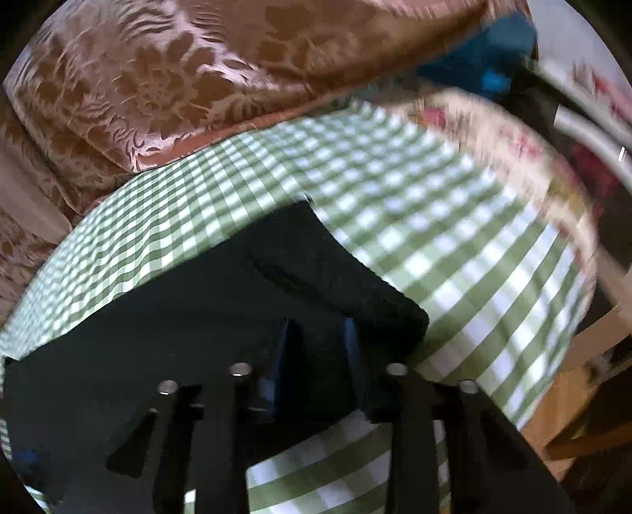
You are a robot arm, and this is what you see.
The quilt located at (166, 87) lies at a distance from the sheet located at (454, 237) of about 40.3 cm.
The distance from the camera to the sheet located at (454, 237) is 16.7 cm.
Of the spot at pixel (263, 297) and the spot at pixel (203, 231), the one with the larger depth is the spot at pixel (203, 231).
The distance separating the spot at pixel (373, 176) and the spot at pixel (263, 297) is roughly 16.1 cm.
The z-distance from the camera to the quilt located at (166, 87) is 22.8 cm.
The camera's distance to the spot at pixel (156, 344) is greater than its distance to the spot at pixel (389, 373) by 6.1 cm.
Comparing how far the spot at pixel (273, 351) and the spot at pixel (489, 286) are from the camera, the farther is the spot at pixel (489, 286).
